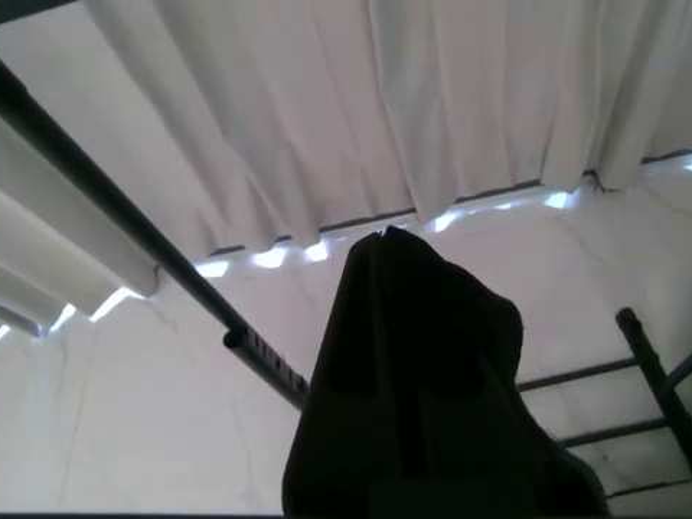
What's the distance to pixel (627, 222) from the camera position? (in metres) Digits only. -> 1.31
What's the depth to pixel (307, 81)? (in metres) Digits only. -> 1.10
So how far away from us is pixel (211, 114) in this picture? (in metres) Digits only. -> 1.09
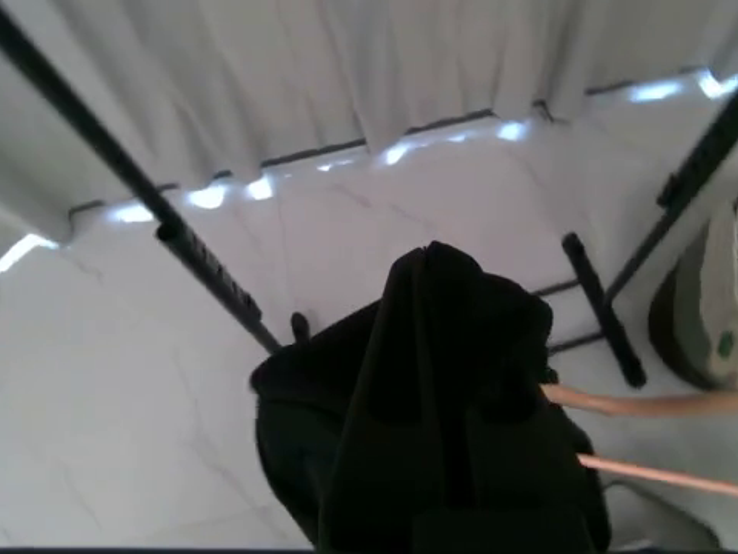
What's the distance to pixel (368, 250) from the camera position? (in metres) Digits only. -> 1.34
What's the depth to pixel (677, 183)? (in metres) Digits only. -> 0.75
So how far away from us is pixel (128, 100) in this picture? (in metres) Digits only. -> 1.18
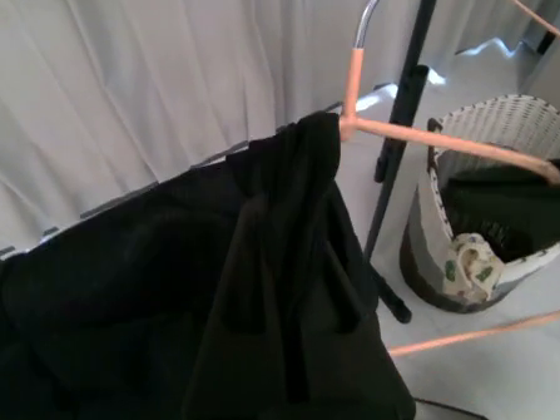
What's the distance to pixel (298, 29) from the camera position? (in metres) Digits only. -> 1.24
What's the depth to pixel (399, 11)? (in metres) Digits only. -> 1.46
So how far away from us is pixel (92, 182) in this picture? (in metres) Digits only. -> 1.37
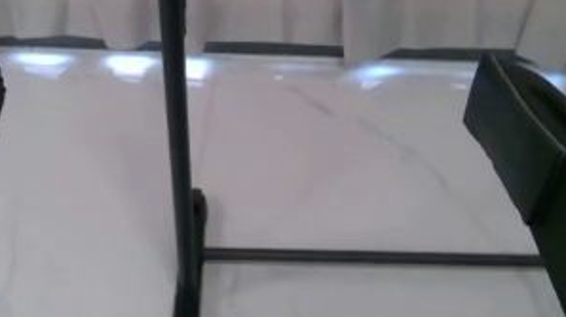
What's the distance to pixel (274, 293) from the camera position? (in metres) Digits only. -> 0.95
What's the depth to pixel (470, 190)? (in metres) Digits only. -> 1.16
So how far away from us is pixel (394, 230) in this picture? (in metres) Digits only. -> 1.07
